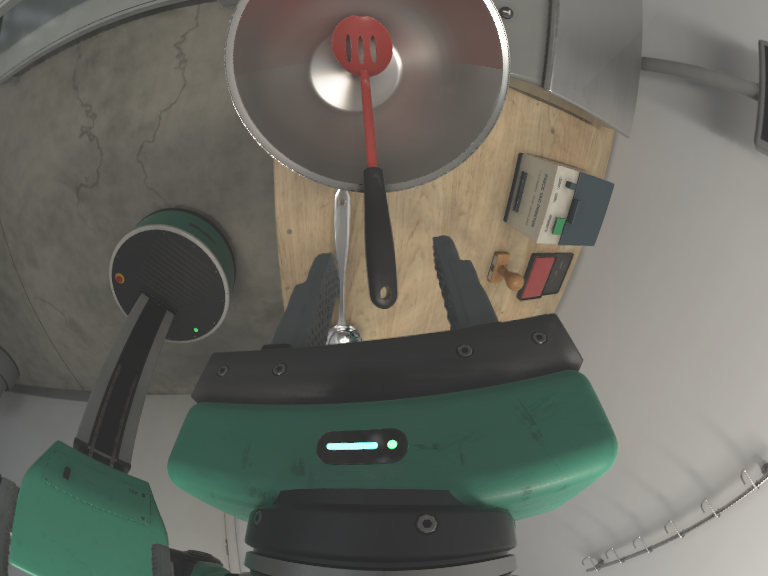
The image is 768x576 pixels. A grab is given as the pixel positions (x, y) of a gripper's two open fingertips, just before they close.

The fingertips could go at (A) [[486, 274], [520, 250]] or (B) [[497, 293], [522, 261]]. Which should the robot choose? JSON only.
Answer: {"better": "B", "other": "misses"}

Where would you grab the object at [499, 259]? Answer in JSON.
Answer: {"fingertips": [[492, 288], [524, 264]]}

